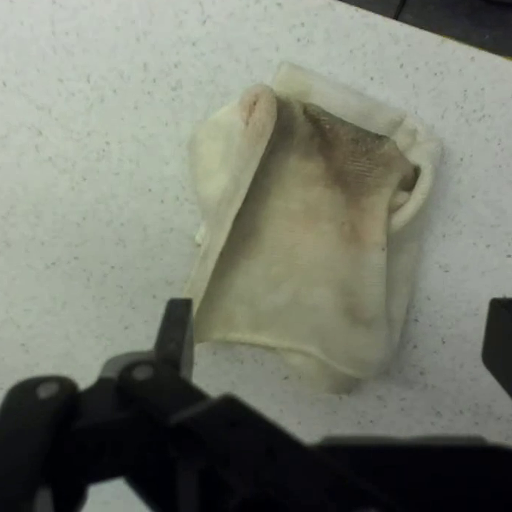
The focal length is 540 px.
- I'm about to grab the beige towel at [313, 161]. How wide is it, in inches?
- about 4.9 inches
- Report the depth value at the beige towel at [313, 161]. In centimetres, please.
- about 28.8 centimetres
